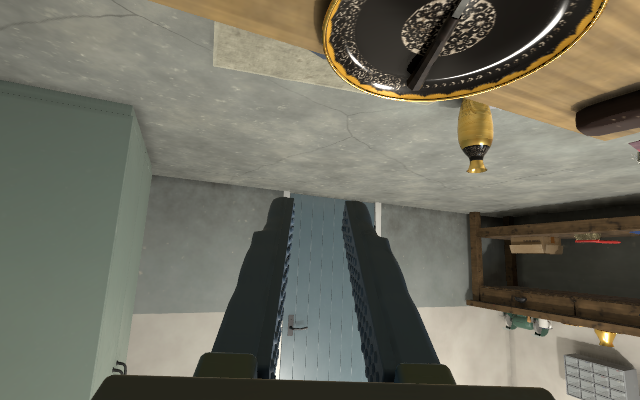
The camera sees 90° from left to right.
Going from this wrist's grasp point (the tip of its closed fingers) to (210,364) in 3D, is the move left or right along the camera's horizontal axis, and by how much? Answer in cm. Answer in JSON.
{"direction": "left", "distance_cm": 2.2}

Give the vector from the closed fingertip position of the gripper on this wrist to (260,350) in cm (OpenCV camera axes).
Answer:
(-1.3, 2.9, -9.2)

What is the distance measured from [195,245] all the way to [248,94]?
4.902ft

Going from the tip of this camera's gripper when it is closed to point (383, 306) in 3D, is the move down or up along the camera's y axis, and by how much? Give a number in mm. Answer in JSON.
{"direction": "down", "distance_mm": 23}

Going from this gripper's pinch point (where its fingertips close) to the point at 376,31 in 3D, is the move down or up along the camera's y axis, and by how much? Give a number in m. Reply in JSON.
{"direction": "up", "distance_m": 0.127}

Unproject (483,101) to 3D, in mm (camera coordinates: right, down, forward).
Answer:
(166, -100, 328)

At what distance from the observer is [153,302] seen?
2.073m

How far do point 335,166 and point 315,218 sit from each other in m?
0.887

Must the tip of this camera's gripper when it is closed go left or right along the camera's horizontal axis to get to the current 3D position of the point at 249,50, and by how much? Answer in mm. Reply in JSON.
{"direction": "left", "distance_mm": 175}

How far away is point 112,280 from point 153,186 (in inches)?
47.06

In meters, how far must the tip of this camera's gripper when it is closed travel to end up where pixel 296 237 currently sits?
2.377

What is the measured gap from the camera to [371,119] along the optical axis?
117.6 cm

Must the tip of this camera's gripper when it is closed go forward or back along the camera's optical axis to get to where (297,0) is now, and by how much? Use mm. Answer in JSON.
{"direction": "forward", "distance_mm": 41}

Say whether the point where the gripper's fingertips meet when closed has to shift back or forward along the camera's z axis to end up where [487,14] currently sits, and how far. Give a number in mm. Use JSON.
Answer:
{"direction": "forward", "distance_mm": 42}

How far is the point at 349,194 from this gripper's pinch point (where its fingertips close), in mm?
2400

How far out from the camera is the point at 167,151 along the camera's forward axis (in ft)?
5.437

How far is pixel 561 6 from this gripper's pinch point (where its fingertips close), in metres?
0.200

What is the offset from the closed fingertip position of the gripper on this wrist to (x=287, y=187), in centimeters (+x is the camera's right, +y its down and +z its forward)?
(-24.0, -10.0, 222.9)

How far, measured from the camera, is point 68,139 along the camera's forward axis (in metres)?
1.051

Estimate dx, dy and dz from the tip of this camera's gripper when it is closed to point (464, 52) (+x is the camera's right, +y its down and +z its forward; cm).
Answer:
(11.2, -12.1, 8.1)
